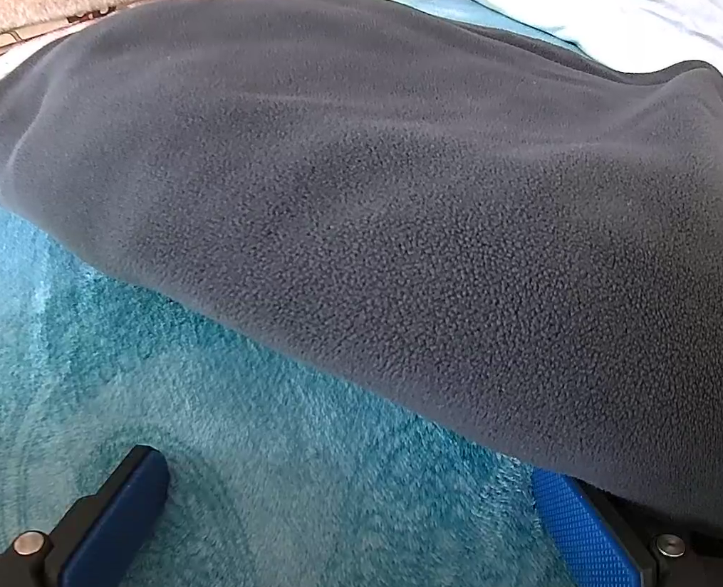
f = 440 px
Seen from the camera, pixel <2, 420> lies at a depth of 9.7 cm.
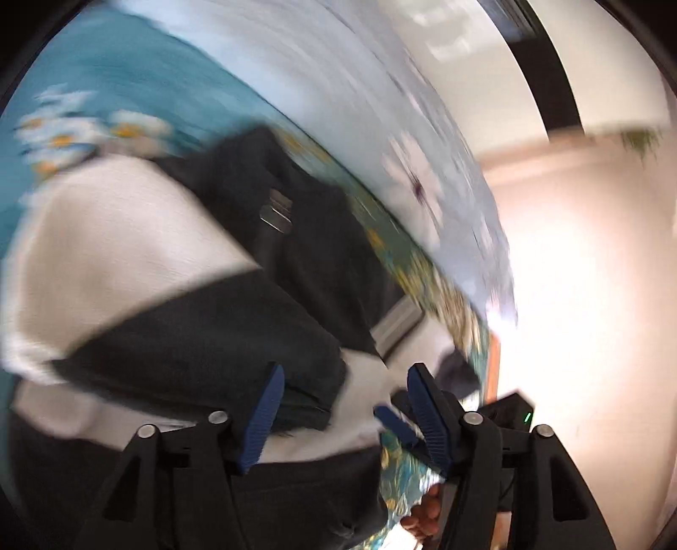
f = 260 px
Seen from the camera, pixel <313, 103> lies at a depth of 30.4 cm.
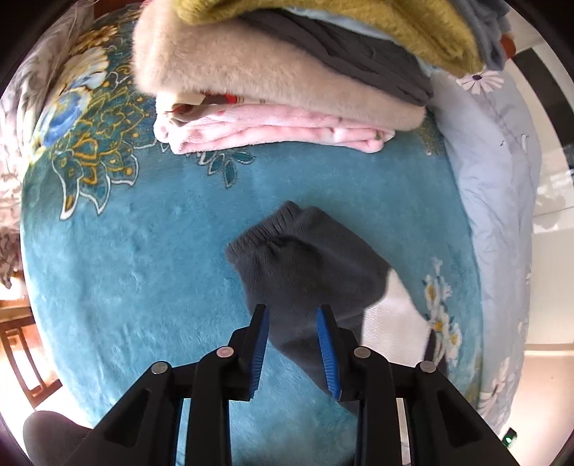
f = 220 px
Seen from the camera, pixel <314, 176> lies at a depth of 24.4 cm.
